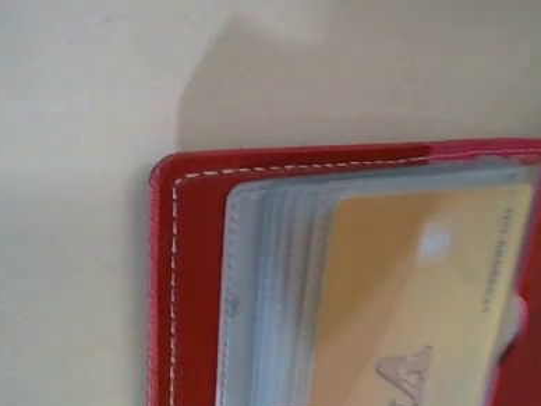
How far are the sleeved orange credit card at <424, 318> and the table at <6, 109> from each other? Round it.
Answer:
It's about 3 inches.
How far apart are pixel <414, 2> and pixel <50, 242> in real space, point to point? Round it.
Answer:
It comes to 3 inches.
What distance is there between pixel <219, 405> and pixel <147, 131>? Round it.
Answer:
roughly 2 inches
For this image, determine the depth of the table at <6, 109>. Round it.
Answer:
That's 3 inches.
Distance of the sleeved orange credit card at <424, 318> from the lens? Round it.
Answer:
Roughly 4 inches from the viewpoint.
How much distance separates the camera from pixel <133, 261>? Round it.
Answer:
Depth: 4 inches.
Find the depth of pixel <50, 242>. Round it.
Answer:
It's about 3 inches away.
I'd like the distance from the camera to pixel <147, 131>. Round it.
Answer:
Maybe 3 inches.
